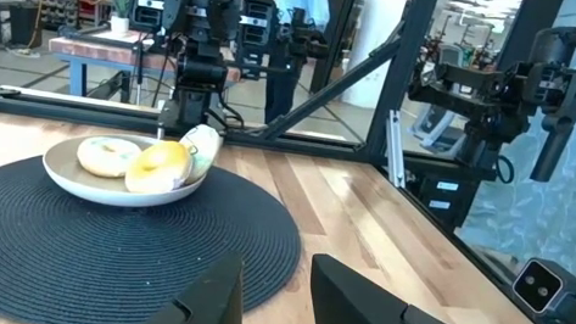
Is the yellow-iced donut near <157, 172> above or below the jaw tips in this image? above
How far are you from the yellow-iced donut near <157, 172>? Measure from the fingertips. 15.9in
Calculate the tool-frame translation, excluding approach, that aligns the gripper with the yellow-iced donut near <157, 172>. left by 4.9in and down by 2.9in
